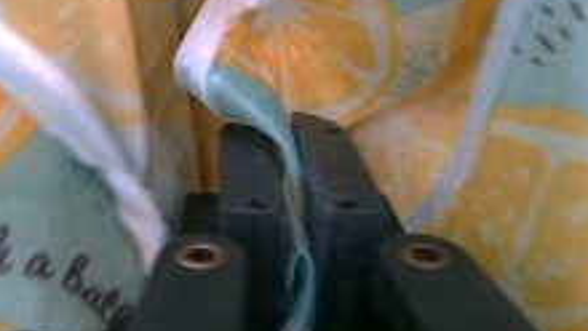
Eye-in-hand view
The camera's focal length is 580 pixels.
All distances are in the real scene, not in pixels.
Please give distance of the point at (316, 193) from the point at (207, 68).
approx. 2.9cm
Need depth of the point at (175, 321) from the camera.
approx. 6.0cm
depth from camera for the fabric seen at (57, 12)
approx. 9.9cm
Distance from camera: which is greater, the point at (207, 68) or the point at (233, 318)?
the point at (207, 68)
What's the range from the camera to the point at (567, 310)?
approx. 8.7cm
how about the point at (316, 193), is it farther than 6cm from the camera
yes
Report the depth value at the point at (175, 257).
approx. 7.0cm
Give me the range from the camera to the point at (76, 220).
approx. 8.4cm
